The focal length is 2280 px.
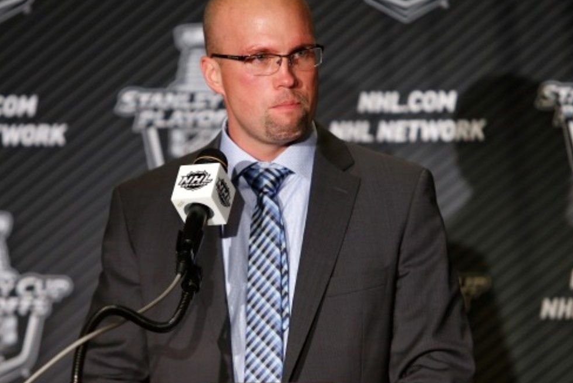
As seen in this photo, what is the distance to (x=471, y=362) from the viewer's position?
221 inches

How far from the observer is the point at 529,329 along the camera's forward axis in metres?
7.86

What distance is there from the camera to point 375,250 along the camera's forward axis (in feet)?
19.2

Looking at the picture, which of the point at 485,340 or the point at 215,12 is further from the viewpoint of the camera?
the point at 485,340

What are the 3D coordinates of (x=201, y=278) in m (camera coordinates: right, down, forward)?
(-0.20, 0.21, 5.44)

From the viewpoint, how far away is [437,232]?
19.6ft

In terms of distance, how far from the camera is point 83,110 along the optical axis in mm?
8289

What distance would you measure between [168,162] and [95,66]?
1782mm

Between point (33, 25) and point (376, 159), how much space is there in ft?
8.36

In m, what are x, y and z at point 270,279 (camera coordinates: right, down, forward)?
(-0.04, 0.22, 5.79)

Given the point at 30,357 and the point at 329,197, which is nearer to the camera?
the point at 329,197

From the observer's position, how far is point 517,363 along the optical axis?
787 centimetres

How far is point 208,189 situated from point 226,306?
1.03 m

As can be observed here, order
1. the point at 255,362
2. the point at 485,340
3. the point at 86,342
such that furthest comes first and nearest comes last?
the point at 485,340 → the point at 255,362 → the point at 86,342

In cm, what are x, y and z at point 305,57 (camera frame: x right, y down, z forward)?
(5, -34, 586)

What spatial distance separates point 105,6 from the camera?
841 centimetres

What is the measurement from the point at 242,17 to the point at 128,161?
2.29 meters

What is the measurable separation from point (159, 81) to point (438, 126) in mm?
1035

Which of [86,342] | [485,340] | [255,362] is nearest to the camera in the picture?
[86,342]

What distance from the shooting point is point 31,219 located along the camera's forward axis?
8.25 meters

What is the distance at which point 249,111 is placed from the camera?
235 inches

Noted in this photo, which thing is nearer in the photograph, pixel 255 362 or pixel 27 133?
pixel 255 362

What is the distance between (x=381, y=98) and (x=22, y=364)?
159cm
